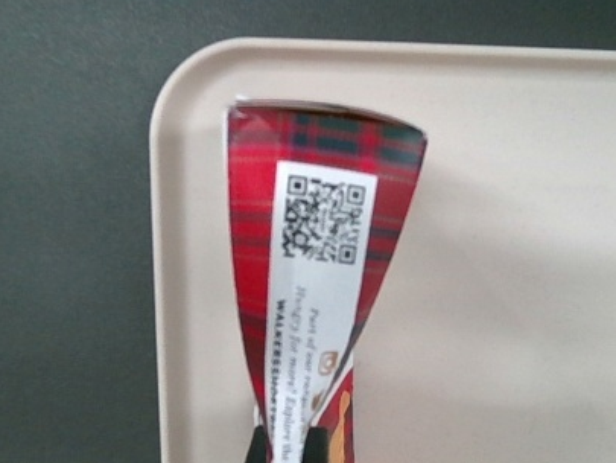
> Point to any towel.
not in this picture
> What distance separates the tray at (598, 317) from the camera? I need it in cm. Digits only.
22.8
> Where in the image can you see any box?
(323, 255)
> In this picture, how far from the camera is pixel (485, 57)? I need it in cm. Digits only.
21.3
